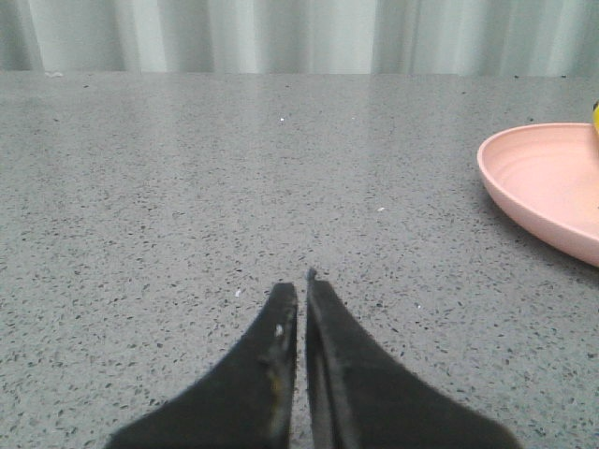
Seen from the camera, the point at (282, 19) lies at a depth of 64.8 cm.
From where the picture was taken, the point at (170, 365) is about 19.1 cm away.
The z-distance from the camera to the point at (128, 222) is 29.2 cm.
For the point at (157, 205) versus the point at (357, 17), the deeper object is the point at (357, 17).
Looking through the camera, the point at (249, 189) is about 33.4 cm away.
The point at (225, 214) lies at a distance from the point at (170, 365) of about 12.5 cm.
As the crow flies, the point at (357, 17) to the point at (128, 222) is 47.6 cm.
